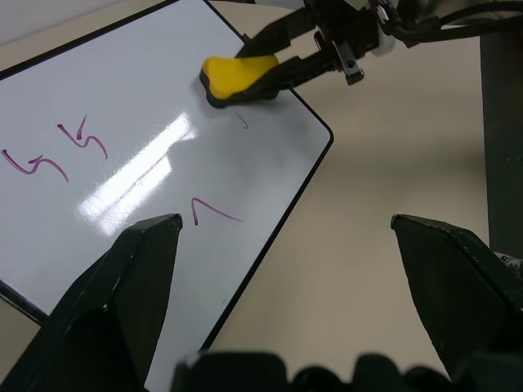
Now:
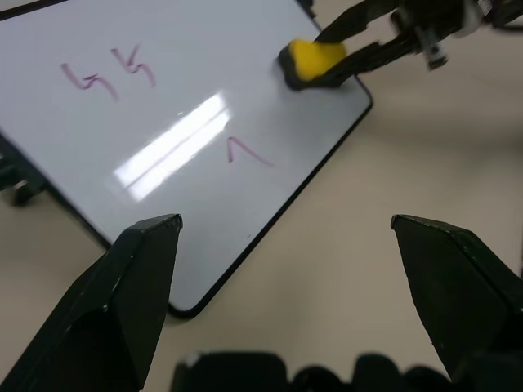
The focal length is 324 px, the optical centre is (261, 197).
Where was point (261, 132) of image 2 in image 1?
[226, 187]
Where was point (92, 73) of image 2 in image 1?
[37, 156]
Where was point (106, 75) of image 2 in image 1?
[52, 155]
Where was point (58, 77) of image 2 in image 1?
out of view
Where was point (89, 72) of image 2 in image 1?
[33, 155]
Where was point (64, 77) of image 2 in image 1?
[6, 163]
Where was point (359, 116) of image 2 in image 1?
[322, 152]
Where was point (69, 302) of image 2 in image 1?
on the gripper
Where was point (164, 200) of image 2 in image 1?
hidden
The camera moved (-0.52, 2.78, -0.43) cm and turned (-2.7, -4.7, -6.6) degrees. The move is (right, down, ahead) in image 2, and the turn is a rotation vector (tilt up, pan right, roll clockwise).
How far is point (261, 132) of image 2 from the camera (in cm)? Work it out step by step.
Same point in image 1: (226, 187)
Lens distortion: small
Without the rotation = (226, 187) rotated by (2.7, 4.7, 6.6) degrees = (255, 169)
Disparity in y = 169 - 132 = 37 px
Pixels from centre = 169 - 197 = -28 px
Depth = (focal length * move down - pixels from centre * move ahead) / disparity = (324 * 2.78 - (-28) * (-0.43)) / 37 = (900.72 - 12.04) / 37 = 888.68 / 37 = 24.0 cm
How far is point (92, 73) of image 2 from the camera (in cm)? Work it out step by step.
Same point in image 1: (37, 156)
Lens distortion: small
Without the rotation = (37, 156) rotated by (2.7, 4.7, 6.6) degrees = (79, 120)
Disparity in y = 120 - 73 = 47 px
Pixels from centre = 120 - 197 = -77 px
Depth = (focal length * move down - pixels from centre * move ahead) / disparity = (324 * 2.78 - (-77) * (-0.43)) / 47 = (900.72 - 33.11) / 47 = 867.61 / 47 = 18.5 cm
